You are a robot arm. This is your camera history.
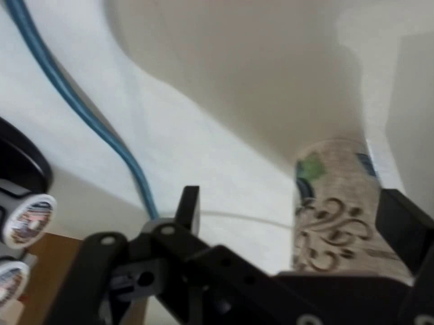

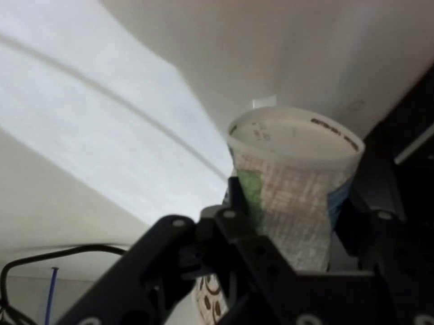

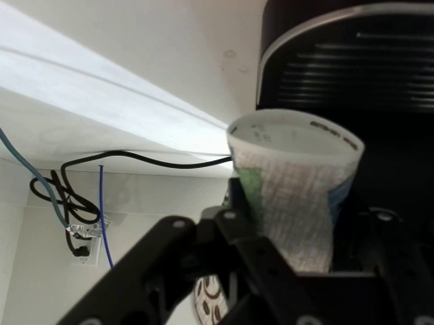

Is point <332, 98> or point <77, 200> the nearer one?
It looks like point <332, 98> is nearer.
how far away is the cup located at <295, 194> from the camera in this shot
Close to 0.14 m.
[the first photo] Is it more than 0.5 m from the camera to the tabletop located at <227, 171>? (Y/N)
N.
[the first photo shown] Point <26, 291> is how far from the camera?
0.39 m, roughly.
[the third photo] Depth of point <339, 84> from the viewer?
The camera is 0.22 m from point <339, 84>.
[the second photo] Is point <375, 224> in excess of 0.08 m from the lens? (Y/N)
Y.
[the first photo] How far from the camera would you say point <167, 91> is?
Maybe 0.24 m.
